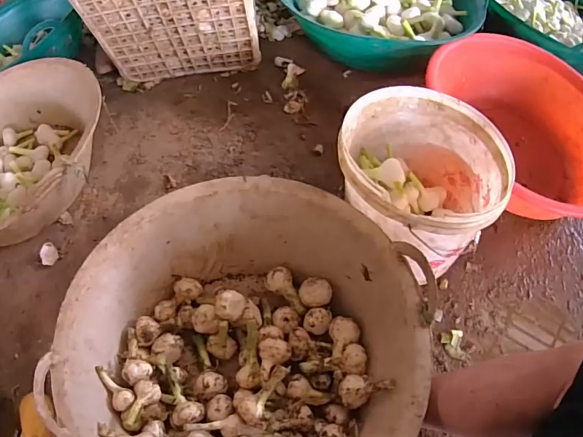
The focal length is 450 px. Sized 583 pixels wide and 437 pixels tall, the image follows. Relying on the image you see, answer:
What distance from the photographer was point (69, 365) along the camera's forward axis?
1.820 feet

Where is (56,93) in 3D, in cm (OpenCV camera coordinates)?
(-57.1, -34.5, 99.9)

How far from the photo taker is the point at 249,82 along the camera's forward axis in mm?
1084

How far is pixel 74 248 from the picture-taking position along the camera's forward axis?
2.744 feet

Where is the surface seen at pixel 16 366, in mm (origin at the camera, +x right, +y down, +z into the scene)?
(-522, 267, 704)

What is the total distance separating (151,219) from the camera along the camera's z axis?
0.691 meters

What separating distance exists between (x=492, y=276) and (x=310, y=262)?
1.214 ft

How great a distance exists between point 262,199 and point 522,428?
49.8 centimetres

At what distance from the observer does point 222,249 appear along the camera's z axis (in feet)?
2.534

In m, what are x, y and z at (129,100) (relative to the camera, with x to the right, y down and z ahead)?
(-0.399, -0.319, 1.080)

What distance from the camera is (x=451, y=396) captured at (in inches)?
19.63

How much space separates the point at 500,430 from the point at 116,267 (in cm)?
58.3

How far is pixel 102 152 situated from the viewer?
0.985 metres

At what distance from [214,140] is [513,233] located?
67.5 centimetres

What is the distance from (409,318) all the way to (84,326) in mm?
474

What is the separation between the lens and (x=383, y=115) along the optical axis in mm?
746

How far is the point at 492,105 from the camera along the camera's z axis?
98.4 centimetres
